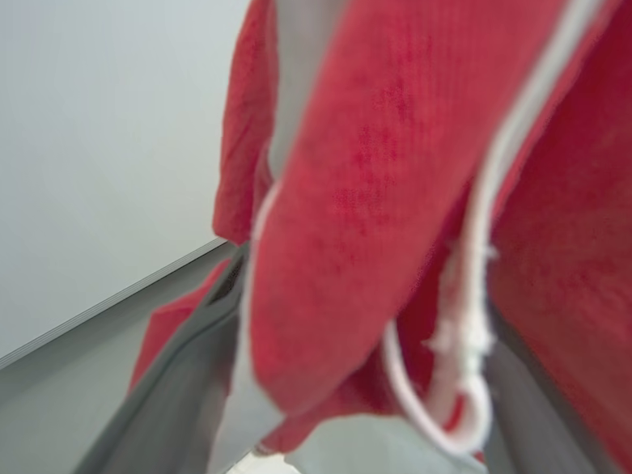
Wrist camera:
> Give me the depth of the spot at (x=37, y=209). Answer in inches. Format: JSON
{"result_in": 17.9}
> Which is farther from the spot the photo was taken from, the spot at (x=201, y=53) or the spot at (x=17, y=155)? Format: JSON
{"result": "spot at (x=201, y=53)"}
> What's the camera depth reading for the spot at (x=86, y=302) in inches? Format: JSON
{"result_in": 22.3}
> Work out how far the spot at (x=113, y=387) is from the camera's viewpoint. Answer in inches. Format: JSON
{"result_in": 22.2}
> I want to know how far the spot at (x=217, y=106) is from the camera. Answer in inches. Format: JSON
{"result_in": 21.6}
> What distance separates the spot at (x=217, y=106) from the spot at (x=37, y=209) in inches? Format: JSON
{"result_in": 9.9}
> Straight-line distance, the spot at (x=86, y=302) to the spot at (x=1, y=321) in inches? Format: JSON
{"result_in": 3.8}
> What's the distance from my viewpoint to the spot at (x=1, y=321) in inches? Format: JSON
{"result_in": 19.4}
